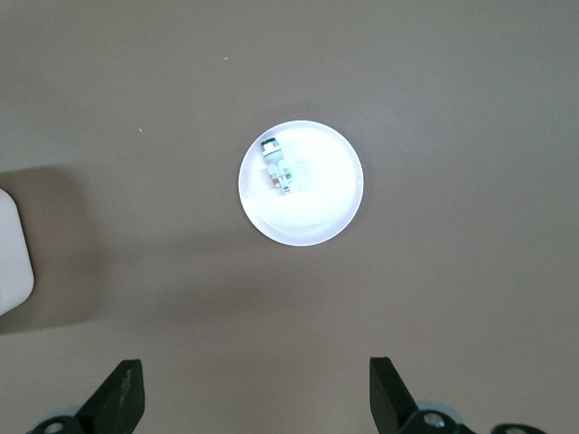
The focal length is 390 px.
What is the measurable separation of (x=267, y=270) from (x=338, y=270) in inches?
4.38

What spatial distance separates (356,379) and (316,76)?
18.76 inches

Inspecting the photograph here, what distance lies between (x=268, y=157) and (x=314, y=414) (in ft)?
1.38

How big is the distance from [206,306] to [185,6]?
45.2cm

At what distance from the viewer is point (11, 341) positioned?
621 mm

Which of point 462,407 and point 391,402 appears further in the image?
point 462,407

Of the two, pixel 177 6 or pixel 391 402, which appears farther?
pixel 177 6

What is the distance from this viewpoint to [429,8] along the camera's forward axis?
55.6 cm

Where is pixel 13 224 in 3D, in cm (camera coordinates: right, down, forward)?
(-41.5, 1.1, 56.6)

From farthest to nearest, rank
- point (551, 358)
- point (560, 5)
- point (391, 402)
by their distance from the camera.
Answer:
point (551, 358), point (560, 5), point (391, 402)

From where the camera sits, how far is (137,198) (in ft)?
1.94

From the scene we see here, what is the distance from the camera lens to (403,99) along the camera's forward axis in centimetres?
57.0

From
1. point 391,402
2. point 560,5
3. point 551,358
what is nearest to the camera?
point 391,402

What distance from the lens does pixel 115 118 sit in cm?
58.0

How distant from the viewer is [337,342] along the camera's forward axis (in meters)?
0.61

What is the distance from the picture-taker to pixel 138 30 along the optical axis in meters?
0.57

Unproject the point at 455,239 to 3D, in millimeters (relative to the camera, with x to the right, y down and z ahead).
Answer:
(253, 34, 590)

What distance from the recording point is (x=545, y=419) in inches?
24.30

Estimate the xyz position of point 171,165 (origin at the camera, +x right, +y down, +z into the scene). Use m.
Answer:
(-0.180, -0.078, 0.586)

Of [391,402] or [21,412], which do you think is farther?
[21,412]

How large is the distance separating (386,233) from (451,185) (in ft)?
0.39

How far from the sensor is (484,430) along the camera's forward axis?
62.1 centimetres

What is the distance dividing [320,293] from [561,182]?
1.300 ft
